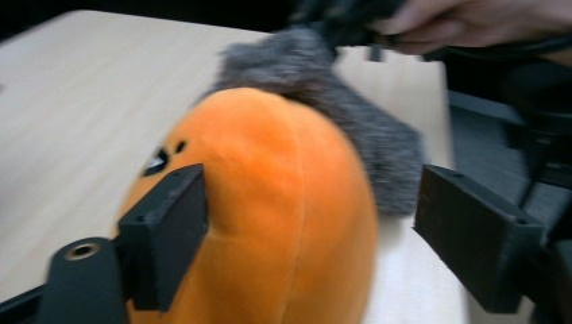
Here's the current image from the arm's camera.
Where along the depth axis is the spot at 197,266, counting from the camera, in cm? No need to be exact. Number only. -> 9
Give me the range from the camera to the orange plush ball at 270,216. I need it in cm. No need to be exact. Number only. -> 10
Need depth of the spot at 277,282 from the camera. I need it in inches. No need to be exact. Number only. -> 4
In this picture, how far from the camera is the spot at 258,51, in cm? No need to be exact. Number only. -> 14
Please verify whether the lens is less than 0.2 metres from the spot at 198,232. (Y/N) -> Y
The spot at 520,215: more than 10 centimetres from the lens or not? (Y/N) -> N
